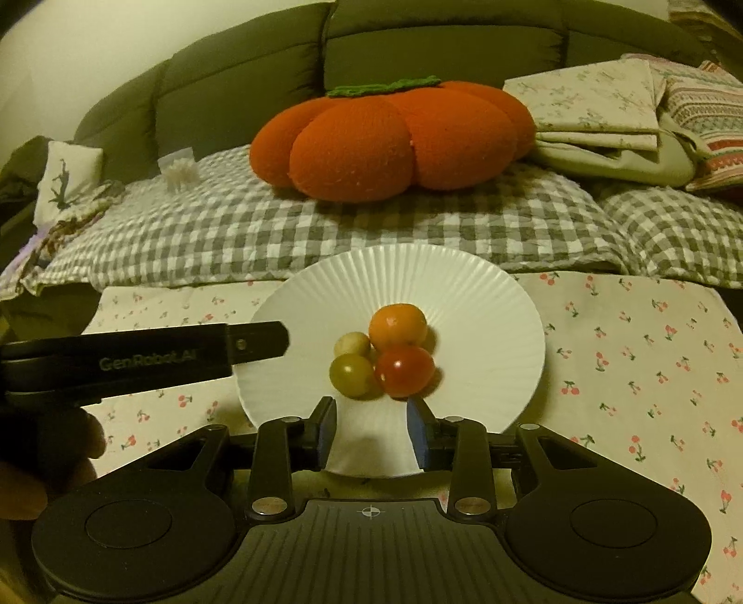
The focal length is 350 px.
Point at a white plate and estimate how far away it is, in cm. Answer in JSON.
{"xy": [488, 355], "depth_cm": 22.3}
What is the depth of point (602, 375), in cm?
21.5
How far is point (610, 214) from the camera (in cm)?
37.3
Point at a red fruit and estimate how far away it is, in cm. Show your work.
Position in the image: (403, 370)
Edges: (377, 381), (432, 358)
Span in the image = √((432 - 377)² + (381 - 358)²) = 60 px
True span ≈ 3.8 cm
Depth = focal length × true span / span in the image = 350 × 3.8 / 60 = 22.2 cm
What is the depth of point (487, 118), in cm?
28.5
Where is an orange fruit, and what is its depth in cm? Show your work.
Position in the image: (395, 324)
Edges: (368, 331), (426, 321)
Span in the image = √((426 - 368)² + (331 - 321)²) = 59 px
True span ≈ 4.2 cm
Depth = focal length × true span / span in the image = 350 × 4.2 / 59 = 24.9 cm
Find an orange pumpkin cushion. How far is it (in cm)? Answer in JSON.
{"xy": [450, 135], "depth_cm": 28.4}
